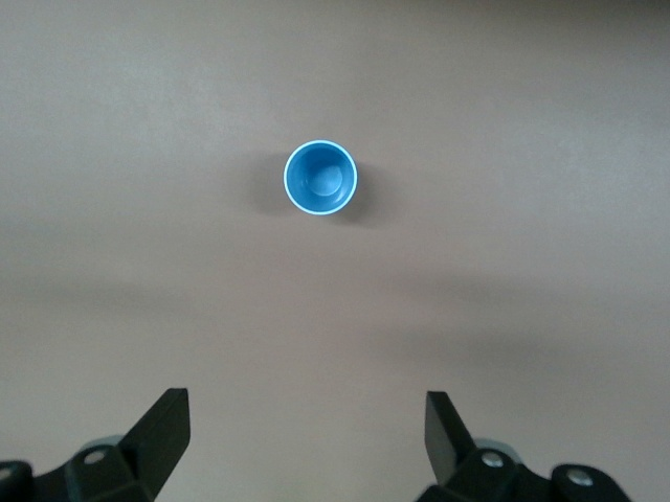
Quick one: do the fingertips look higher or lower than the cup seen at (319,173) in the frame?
lower
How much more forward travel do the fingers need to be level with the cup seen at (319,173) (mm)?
389
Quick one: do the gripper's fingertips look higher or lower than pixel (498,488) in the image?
higher
